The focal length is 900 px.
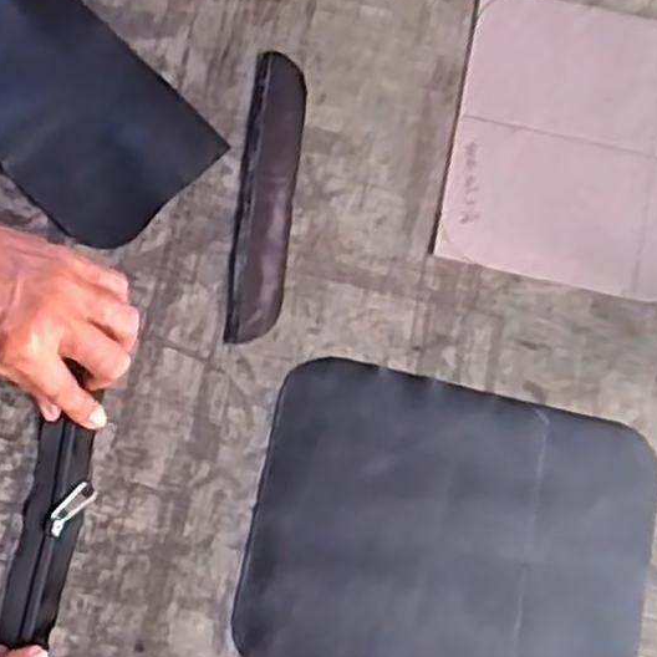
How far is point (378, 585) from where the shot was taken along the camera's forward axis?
21.05 inches

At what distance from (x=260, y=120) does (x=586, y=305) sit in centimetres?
23.4

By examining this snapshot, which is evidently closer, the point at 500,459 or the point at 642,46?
the point at 500,459

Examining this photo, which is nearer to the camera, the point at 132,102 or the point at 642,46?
the point at 132,102

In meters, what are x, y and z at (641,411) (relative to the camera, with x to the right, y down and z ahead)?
(0.186, 0.051, 0.583)

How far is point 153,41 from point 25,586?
350 millimetres

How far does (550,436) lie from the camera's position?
0.571 meters

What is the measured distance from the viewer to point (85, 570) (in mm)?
504

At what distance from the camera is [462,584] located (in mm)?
544

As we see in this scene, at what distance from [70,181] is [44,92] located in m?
0.064

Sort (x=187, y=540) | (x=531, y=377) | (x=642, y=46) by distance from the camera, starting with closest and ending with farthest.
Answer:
(x=187, y=540) → (x=531, y=377) → (x=642, y=46)

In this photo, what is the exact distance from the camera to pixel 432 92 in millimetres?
607

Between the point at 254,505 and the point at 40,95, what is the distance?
0.293 meters

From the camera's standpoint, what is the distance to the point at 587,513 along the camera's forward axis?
0.567 metres

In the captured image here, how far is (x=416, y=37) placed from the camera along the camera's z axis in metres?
0.613

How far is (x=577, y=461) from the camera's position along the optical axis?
57.1 cm

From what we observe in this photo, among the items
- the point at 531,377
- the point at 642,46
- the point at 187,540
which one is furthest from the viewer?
the point at 642,46

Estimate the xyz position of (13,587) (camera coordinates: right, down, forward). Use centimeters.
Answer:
(-18.1, 15.0, 49.2)

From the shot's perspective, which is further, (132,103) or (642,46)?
(642,46)

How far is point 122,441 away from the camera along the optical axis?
0.523 meters

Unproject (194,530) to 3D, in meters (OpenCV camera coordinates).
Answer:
(-0.079, 0.119, 0.520)

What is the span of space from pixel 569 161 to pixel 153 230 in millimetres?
270
